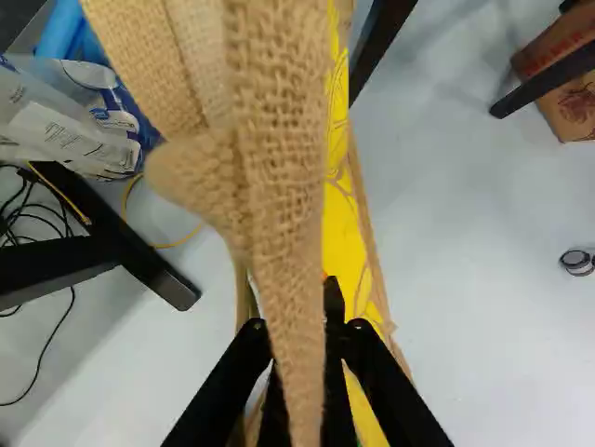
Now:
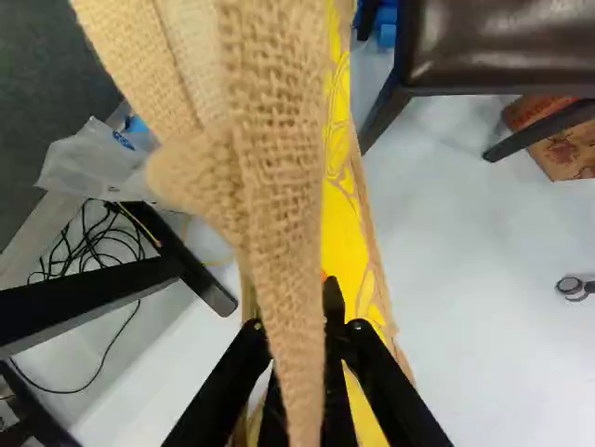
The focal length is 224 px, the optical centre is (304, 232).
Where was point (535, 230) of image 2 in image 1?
[540, 198]
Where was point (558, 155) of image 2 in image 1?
[572, 110]
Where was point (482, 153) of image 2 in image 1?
[487, 106]
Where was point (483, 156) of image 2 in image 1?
[489, 111]
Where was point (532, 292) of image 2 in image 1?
[534, 267]
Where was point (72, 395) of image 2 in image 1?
[9, 407]
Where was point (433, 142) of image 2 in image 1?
[433, 91]
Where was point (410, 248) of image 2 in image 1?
[404, 220]
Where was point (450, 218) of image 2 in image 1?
[450, 184]
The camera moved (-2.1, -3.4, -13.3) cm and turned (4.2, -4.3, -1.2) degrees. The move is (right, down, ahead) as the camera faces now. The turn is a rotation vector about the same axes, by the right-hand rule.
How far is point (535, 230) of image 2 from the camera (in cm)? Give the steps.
Same point in image 1: (540, 198)
Lens distortion: too large to triangulate
Estimated depth ≈ 72.1 cm
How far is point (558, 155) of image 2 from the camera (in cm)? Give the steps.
Same point in image 1: (572, 110)
Lens distortion: too large to triangulate
Estimated depth ≈ 64.9 cm
